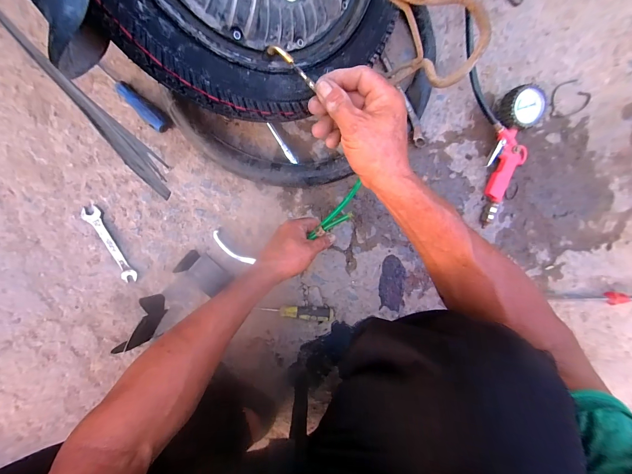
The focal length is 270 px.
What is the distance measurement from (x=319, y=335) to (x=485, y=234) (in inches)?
15.27

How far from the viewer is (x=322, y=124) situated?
0.30 meters

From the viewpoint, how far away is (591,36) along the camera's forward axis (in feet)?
1.62

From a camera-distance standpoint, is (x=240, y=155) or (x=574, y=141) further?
(x=574, y=141)

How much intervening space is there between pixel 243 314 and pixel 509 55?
2.074 ft

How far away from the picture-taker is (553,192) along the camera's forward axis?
533 millimetres

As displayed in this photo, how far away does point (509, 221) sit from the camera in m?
0.54

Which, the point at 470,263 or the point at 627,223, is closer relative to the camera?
the point at 470,263

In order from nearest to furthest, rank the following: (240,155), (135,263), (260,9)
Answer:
(260,9), (240,155), (135,263)

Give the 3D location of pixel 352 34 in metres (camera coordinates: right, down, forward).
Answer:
(0.042, -0.235, 0.316)

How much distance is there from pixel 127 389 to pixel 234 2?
1.235 feet

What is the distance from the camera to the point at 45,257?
1.682 ft

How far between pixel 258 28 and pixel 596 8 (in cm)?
63.4

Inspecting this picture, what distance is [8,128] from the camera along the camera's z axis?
1.538 feet

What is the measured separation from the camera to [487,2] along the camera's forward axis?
47.8cm

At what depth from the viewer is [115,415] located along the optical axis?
247 millimetres

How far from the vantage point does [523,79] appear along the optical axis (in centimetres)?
49.8

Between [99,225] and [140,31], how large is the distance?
1.292 feet

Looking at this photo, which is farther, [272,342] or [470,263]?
[272,342]

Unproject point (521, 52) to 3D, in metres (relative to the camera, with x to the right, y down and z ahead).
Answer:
(0.371, -0.332, 0.492)

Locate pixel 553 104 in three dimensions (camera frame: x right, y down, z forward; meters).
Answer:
(0.443, -0.248, 0.509)

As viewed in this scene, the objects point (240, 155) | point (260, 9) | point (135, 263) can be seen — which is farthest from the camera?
point (135, 263)

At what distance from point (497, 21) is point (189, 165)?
603mm
